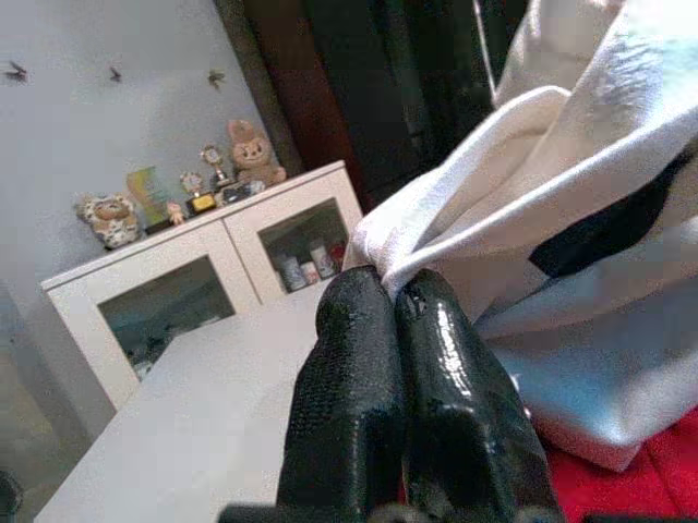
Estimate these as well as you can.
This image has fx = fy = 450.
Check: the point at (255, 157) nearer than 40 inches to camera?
nope

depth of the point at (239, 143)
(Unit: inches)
53.2 inches

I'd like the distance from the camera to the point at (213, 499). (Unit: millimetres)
337 millimetres

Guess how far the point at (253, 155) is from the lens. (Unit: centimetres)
135.5 centimetres

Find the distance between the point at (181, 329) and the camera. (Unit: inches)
38.8 inches

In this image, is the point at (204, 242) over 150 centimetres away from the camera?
nope

